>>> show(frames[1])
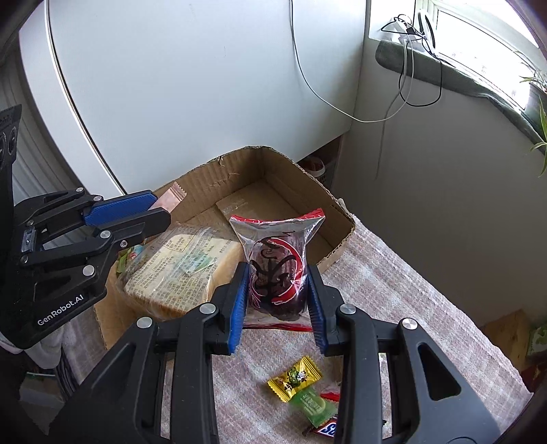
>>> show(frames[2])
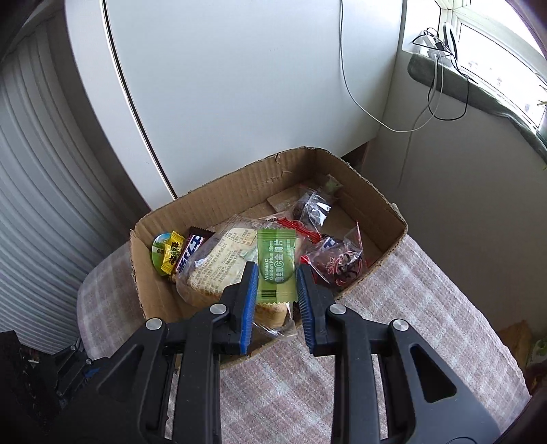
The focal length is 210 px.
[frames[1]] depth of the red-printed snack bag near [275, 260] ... 10 centimeters
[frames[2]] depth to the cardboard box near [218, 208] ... 25 centimeters
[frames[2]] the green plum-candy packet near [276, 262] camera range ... 12 centimeters
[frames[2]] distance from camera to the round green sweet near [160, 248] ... 22 centimeters
